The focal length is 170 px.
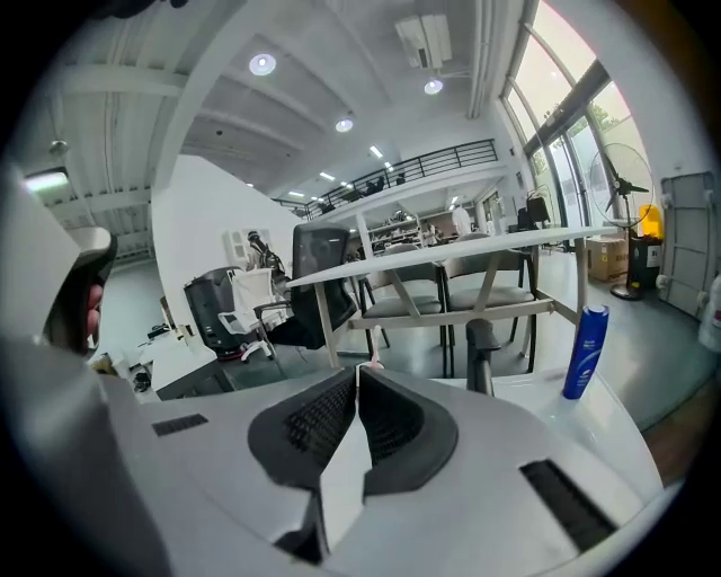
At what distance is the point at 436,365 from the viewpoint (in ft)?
3.184

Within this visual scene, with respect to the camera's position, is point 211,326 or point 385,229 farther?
point 385,229

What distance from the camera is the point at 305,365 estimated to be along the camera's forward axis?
1346 millimetres

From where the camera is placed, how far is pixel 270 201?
3798mm

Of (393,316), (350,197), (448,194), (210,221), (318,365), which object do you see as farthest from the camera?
(350,197)

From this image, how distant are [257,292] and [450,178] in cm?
553.3

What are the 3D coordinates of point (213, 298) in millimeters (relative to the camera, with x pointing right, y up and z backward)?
(-1648, -149, -1536)

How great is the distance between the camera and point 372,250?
18.592ft

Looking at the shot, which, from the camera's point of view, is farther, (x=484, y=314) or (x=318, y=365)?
(x=318, y=365)

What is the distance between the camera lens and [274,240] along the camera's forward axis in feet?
12.129

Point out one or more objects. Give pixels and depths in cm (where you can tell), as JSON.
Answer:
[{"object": "faucet", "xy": [482, 356], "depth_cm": 20.5}, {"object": "blue bottle", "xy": [586, 352]}]

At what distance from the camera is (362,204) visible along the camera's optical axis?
5599 mm

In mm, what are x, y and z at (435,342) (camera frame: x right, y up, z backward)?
(582, -451, -1236)

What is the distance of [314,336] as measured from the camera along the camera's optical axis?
2.578 ft

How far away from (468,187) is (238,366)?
6.770 m

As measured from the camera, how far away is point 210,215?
7.678 ft

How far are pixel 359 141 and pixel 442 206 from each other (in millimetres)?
3617

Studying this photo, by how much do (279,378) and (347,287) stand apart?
3.026 feet
